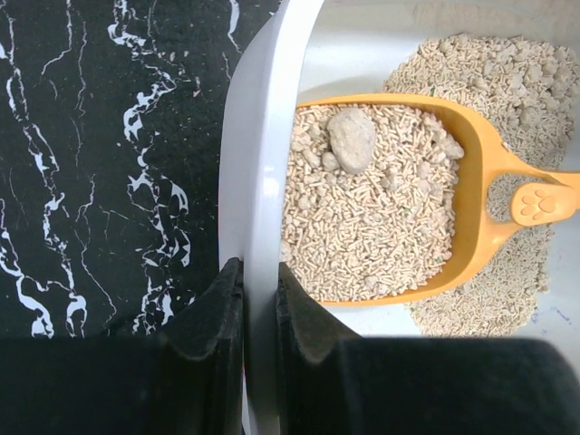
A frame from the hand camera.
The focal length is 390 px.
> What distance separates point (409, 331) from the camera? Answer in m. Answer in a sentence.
From where the picture was taken, point (409, 331) is about 0.282 m away.
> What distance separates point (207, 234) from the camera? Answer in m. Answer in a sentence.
From where the picture was taken, point (207, 234) is about 0.359 m away.
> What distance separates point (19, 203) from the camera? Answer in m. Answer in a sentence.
From where the picture was taken, point (19, 203) is about 0.341 m away.
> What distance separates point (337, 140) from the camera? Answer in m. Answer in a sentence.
From where the picture was taken, point (337, 140) is about 0.217 m away.
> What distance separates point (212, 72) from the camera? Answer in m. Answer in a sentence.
From where the picture was taken, point (212, 72) is about 0.326 m away.
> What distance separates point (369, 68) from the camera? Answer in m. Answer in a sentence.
From where the picture was taken, point (369, 68) is about 0.236 m away.
